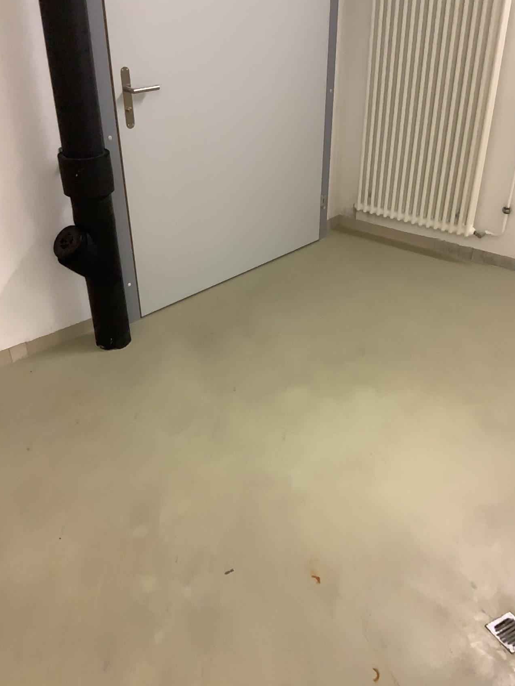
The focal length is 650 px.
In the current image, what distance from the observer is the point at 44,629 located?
1.66 meters

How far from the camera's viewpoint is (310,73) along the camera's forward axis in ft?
11.0

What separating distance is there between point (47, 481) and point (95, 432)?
0.27 m

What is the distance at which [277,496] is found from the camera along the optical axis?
6.76 ft

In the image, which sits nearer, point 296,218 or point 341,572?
point 341,572

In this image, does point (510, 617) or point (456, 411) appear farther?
point (456, 411)

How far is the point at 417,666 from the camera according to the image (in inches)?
61.8

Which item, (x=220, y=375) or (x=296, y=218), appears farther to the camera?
(x=296, y=218)

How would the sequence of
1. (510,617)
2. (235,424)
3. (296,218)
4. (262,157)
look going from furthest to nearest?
1. (296,218)
2. (262,157)
3. (235,424)
4. (510,617)

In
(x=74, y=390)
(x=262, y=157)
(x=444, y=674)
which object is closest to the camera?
(x=444, y=674)

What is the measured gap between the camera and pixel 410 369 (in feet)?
8.79

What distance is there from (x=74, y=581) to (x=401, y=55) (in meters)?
2.92

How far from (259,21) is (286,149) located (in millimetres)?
661

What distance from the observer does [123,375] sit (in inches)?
104

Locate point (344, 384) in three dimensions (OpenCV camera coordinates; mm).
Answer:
(349, 168, 2591)

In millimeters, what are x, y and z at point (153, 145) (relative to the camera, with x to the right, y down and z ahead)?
(-443, -842, 2761)

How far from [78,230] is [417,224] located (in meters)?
2.00

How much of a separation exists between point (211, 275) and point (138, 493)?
1.51m

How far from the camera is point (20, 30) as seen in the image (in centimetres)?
228

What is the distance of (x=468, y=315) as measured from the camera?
3.07 m

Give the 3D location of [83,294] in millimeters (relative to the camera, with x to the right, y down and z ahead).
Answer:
(-751, -212, 2807)

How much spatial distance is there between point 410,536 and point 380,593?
0.23 metres

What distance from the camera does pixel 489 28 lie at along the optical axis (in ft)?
9.84
